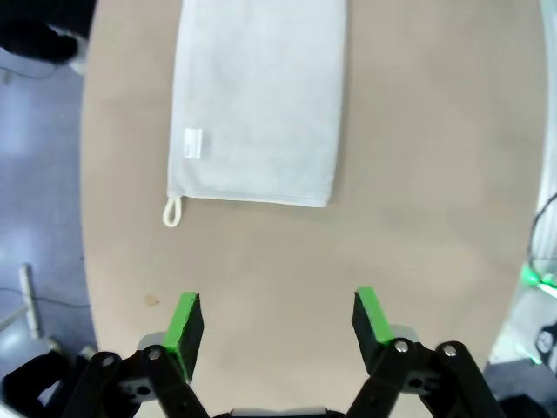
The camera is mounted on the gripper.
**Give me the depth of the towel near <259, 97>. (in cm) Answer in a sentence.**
The estimated depth of the towel near <259, 97> from the camera is 31.4 cm.

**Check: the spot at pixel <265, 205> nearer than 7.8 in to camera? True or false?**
false

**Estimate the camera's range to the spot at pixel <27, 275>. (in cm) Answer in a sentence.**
The range from the camera to the spot at pixel <27, 275> is 139.2 cm.

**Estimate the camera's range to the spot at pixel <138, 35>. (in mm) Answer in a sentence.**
From where the picture was taken, the spot at pixel <138, 35> is about 303 mm away.

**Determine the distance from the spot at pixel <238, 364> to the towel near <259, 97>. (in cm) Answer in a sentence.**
The spot at pixel <238, 364> and the towel near <259, 97> sit about 33.3 cm from each other.

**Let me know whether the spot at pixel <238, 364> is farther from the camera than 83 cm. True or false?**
false

